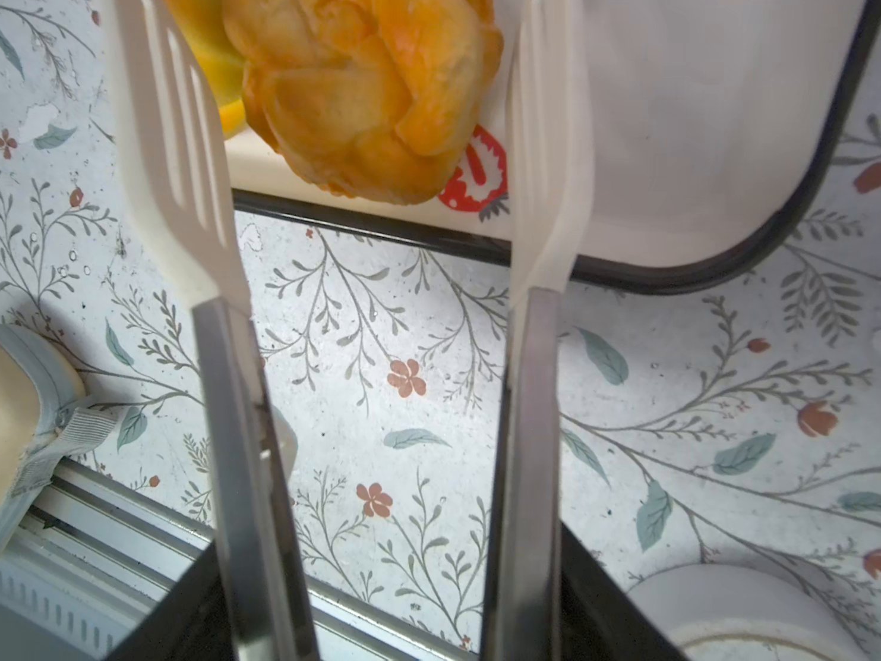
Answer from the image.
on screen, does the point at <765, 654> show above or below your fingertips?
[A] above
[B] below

B

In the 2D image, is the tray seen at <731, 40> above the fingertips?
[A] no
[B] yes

B

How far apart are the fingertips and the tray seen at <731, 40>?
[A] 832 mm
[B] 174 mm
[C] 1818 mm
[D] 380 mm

B

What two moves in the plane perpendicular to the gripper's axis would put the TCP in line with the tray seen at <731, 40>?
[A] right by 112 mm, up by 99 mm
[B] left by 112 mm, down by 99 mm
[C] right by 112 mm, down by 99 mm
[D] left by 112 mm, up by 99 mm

A

